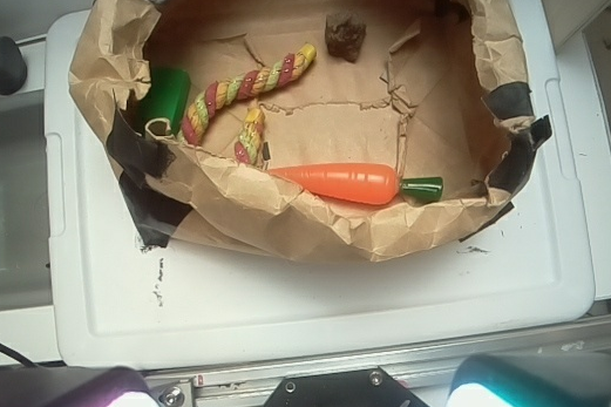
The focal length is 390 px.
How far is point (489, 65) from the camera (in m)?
0.205
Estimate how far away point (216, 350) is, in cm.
30.1
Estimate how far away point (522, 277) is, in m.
0.300
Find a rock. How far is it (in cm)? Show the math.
Location: (345, 35)
Edges: (345, 13), (345, 60)
Size in pixels = 60 - 13 = 47 px
Actual size ~ 3.4 cm
Distance from the camera = focal length * actual size / size in pixels = 390 * 3.4 / 47 = 28.2 cm
